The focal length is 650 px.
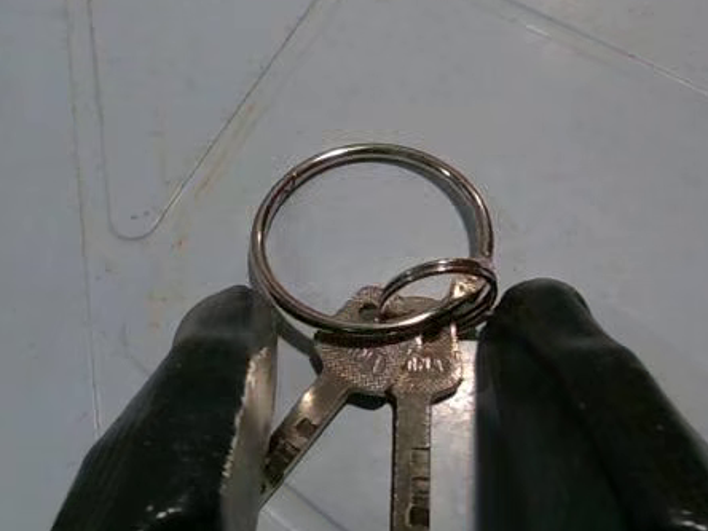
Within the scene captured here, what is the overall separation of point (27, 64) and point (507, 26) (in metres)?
0.11

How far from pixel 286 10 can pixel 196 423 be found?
0.12 metres

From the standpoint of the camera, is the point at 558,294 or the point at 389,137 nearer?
the point at 558,294

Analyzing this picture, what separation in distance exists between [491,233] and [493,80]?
41 millimetres

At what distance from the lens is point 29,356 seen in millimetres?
106

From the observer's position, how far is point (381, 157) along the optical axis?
130 millimetres

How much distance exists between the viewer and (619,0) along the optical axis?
0.509ft

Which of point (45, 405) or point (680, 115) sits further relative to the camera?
point (680, 115)

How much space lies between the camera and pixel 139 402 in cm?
6.9

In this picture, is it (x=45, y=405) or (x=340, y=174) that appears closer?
(x=45, y=405)

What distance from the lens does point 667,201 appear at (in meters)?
0.13

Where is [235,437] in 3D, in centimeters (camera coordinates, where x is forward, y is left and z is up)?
(6.5, 1.2, -1.8)

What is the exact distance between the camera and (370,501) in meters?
0.10

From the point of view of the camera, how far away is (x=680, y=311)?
11.6 cm

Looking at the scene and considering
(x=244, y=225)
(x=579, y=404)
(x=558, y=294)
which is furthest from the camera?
(x=244, y=225)

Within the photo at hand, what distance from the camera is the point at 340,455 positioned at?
0.326 ft

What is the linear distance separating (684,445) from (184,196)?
95mm

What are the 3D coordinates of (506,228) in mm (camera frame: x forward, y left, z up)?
(123, -28, 7)

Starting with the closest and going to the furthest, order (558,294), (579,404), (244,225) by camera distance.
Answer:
1. (579,404)
2. (558,294)
3. (244,225)

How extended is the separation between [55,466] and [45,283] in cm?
3.5

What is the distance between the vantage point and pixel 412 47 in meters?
0.15

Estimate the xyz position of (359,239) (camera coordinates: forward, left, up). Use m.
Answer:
(0.121, -0.001, 0.005)
